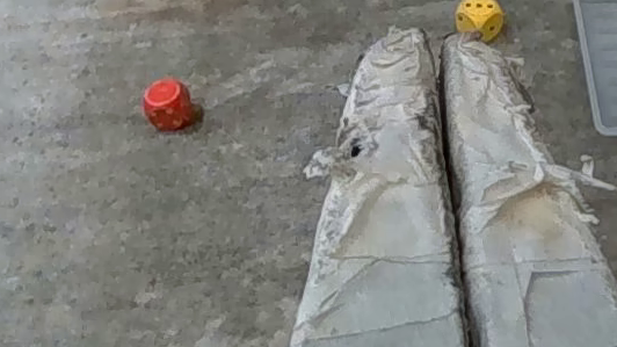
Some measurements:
The red die at (168, 105) from the yellow die at (478, 19), distance?
428mm

The surface at (41, 23) from the surface at (309, 47), distance?
437mm

The surface at (190, 49) from the surface at (222, 38), distance?
48mm

